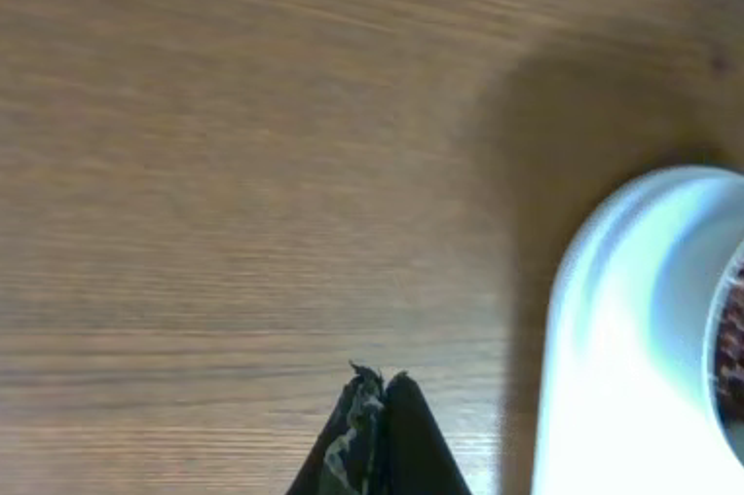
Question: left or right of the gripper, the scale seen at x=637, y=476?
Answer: Right.

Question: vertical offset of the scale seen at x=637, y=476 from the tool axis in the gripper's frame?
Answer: 178 millimeters down.

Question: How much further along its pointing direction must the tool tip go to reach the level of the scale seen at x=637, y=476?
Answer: 135 millimeters.

